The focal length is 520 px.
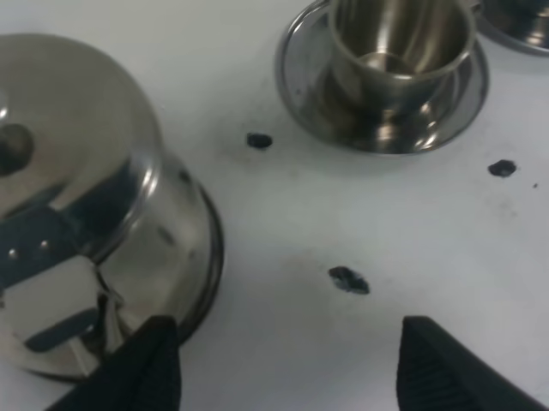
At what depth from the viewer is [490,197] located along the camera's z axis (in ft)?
0.761

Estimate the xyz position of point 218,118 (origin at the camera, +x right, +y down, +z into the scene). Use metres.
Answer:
(-0.029, -0.043, 0.250)

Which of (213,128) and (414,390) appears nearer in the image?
(414,390)

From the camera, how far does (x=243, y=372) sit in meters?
0.205

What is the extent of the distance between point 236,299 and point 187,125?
0.088m

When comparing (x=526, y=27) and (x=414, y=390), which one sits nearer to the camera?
(x=414, y=390)

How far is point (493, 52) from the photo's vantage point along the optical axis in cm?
26.5

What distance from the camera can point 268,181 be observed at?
9.31 inches

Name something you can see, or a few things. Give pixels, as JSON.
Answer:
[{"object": "stainless steel teapot", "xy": [87, 145]}]

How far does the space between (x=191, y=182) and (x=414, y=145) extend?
10.1 cm

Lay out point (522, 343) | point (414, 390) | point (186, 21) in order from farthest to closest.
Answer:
point (186, 21)
point (522, 343)
point (414, 390)

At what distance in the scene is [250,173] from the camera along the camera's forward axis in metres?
0.238

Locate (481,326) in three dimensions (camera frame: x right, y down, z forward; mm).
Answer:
(81, 47, 211)

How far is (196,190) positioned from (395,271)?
0.093 meters

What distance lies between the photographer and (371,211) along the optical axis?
0.230m

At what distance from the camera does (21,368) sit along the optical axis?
0.204m

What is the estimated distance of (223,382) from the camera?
20.3 cm

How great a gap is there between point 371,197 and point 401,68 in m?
0.065
